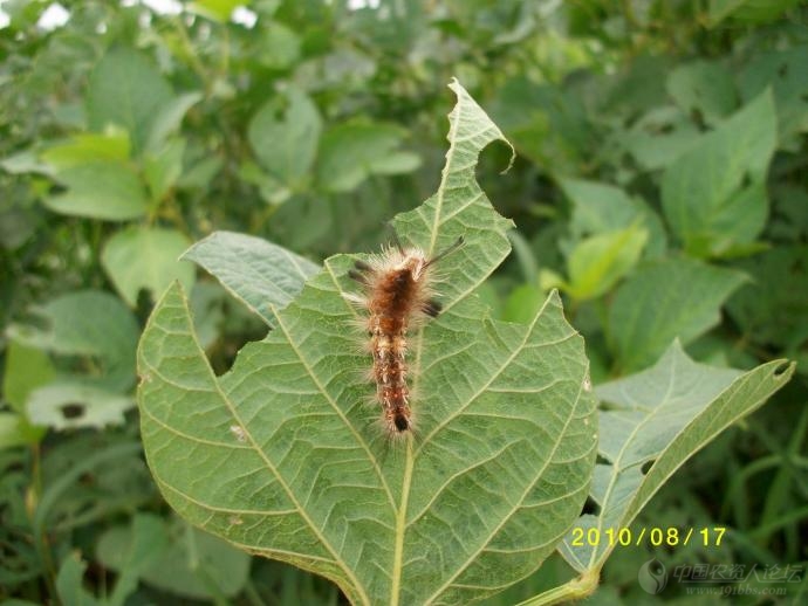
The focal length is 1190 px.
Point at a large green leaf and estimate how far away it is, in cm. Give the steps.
Pixel: (661, 435)
Endpoints: (560, 550), (775, 360)
Apparent size = sqrt((775 - 560)^2 + (550 - 360)^2) = 287 px
Physical size ≈ 4.8 cm
Distance = focal length * physical size / apparent size = 1190 * 4.8 / 287 = 19.9 cm
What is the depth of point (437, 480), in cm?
17.6
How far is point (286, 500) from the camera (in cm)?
17.4
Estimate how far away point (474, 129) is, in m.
0.183
